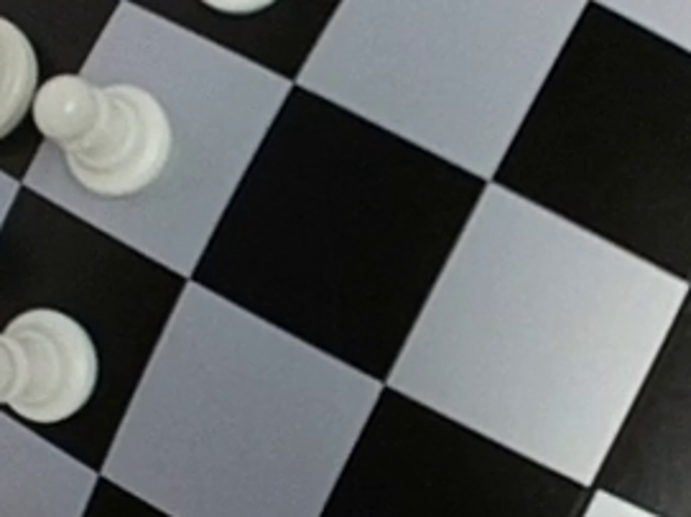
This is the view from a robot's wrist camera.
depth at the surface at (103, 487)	12.1 centimetres
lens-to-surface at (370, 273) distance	11.9 centimetres
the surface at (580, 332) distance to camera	11.4 centimetres
